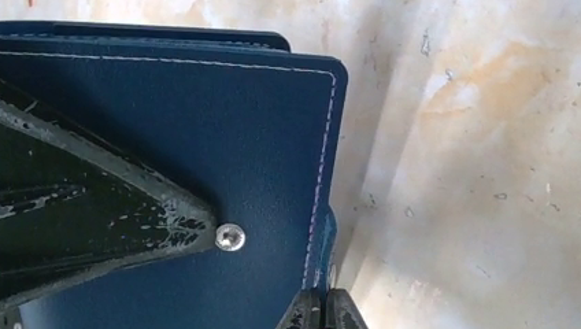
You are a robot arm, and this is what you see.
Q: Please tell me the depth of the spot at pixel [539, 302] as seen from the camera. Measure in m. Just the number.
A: 0.136
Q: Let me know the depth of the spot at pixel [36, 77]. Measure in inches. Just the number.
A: 5.3
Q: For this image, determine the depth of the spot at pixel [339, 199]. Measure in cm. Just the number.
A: 18.6
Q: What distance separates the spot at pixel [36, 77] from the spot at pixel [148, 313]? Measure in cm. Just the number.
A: 7.0
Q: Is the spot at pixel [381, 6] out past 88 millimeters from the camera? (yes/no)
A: Yes.
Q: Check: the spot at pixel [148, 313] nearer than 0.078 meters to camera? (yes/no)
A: No.
